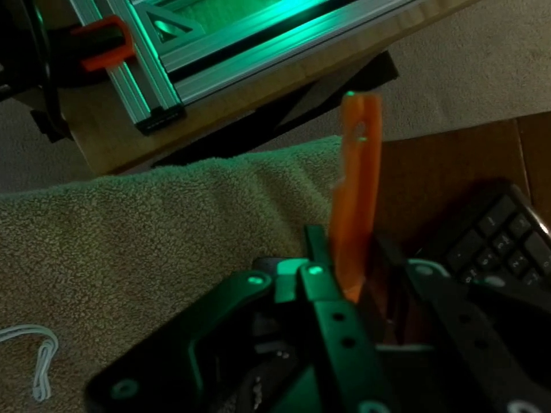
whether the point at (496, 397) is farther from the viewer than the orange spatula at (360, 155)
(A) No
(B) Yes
A
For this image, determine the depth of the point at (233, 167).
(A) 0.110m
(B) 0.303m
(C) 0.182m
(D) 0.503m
B
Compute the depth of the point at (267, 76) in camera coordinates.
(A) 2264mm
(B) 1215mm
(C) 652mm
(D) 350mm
D
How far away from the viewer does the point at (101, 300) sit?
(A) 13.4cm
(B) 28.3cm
B
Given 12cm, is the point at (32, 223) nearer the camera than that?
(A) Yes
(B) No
B
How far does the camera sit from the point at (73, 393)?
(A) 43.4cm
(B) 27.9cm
B
